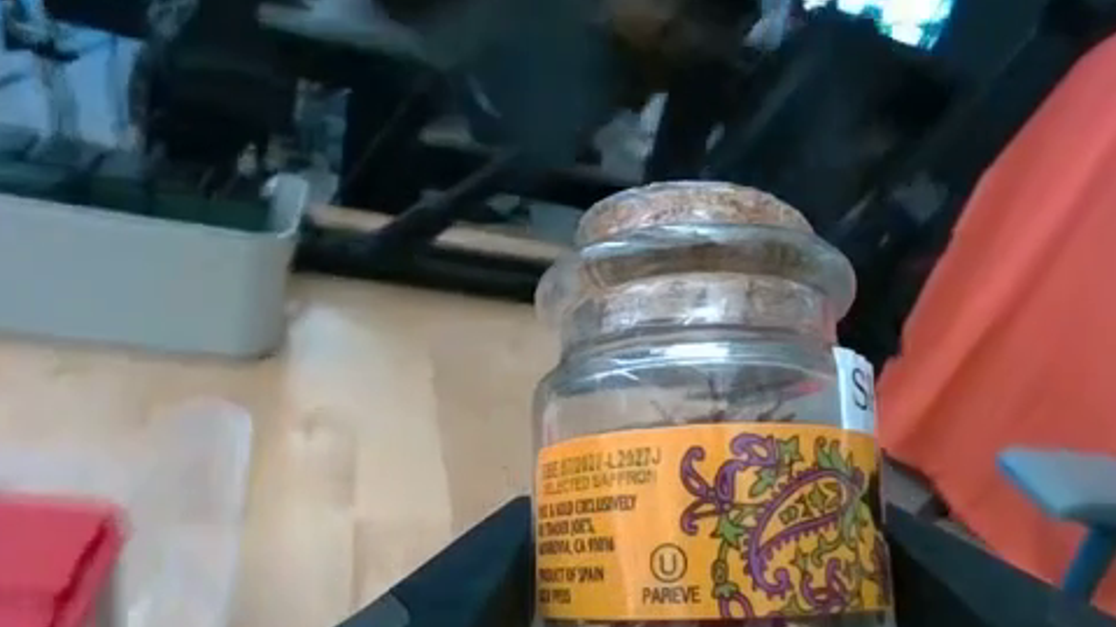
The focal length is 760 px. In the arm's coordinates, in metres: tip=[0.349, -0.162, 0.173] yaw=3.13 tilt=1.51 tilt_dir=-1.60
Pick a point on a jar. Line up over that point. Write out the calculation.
Jar: pixel (714, 583)
Going straight down, the gripper lands at: (688, 540)
Error right in the image ≈ -0.005 m, ignoring height (the point only appears right of the landing spot because of the viewpoint)
Error up in the image ≈ -0.030 m
Image right, in the arm's axes = (cos(yaw), sin(yaw)) = (cos(3.13), sin(3.13)) = (-1.000, 0.012)
Image up, in the arm's axes = (-sin(yaw), cos(yaw)) = (-0.012, -1.000)
Move = error right × image right + error up × image up = -0.005 × (-1.000, 0.012) + (-0.030) × (-0.012, -1.000) = (0.005, 0.030) m
Goal = tip + move = (0.349, -0.162) + (0.005, 0.030) = (0.354, -0.132) m
Distance to move = √(0.005² + 0.030²) = 0.030 m
Lined up before the move (within 0.02 m)? 0.030 ≥ 0.02, so no
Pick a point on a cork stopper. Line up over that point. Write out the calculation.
Cork stopper: pixel (667, 203)
Going straight down, the gripper lands at: (688, 540)
Error right in the image ≈ -0.017 m
Error up in the image ≈ 0.001 m
Image right, in the arm's axes = (cos(yaw), sin(yaw)) = (cos(3.13), sin(3.13)) = (-1.000, 0.012)
Image up, in the arm's axes = (-sin(yaw), cos(yaw)) = (-0.012, -1.000)
Move = error right × image right + error up × image up = -0.017 × (-1.000, 0.012) + 0.001 × (-0.012, -1.000) = (0.017, -0.001) m
Goal = tip + move = (0.349, -0.162) + (0.017, -0.001) = (0.366, -0.163) m
Distance to move = √(0.017² + (-0.001)²) = 0.017 m
Lined up before the move (within 0.02 m)? 0.017 < 0.02, so yes
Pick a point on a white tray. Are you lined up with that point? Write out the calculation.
White tray: pixel (36, 269)
Going straight down, the gripper lands at: (688, 540)
Error right in the image ≈ -0.301 m
Error up in the image ≈ 0.298 m
Image right, in the arm's axes = (cos(yaw), sin(yaw)) = (cos(3.13), sin(3.13)) = (-1.000, 0.012)
Image up, in the arm's axes = (-sin(yaw), cos(yaw)) = (-0.012, -1.000)
Move = error right × image right + error up × image up = -0.301 × (-1.000, 0.012) + 0.298 × (-0.012, -1.000) = (0.297, -0.302) m
Goal = tip + move = (0.349, -0.162) + (0.297, -0.302) = (0.646, -0.464) m
Distance to move = √(0.297² + (-0.302)²) = 0.424 m
Lined up (within 0.02 m)? 0.424 ≥ 0.02, so no
